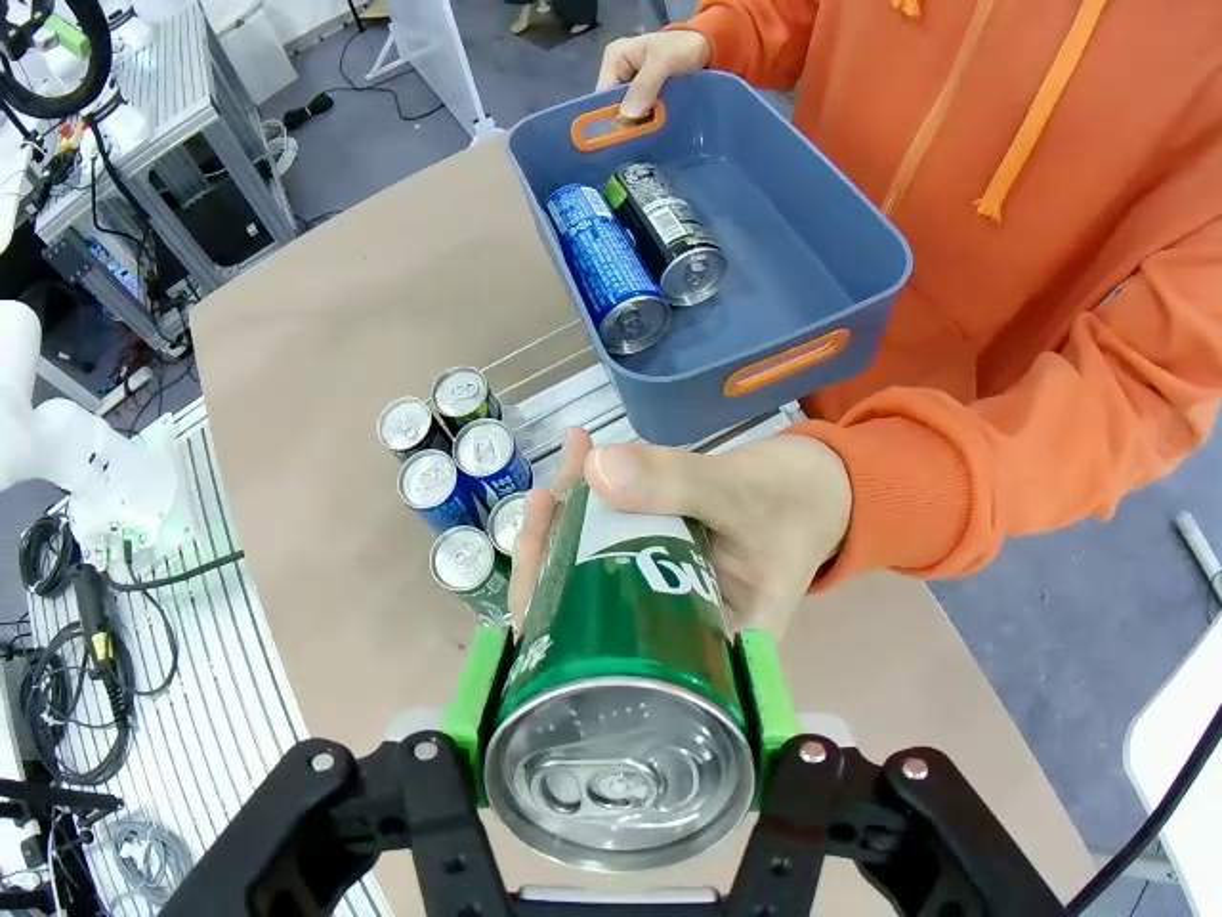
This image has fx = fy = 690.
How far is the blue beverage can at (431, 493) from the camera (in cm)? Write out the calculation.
Actual size: about 5.4 cm
Edges: (405, 502), (466, 482)
Apparent size = sqrt((466 - 405)^2 + (502 - 482)^2) = 64 px
Depth = focal length * actual size / apparent size = 690 * 5.4 / 64 = 58.2 cm
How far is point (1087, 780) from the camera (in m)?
1.260
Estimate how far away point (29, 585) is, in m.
0.836
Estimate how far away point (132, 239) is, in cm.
172.7
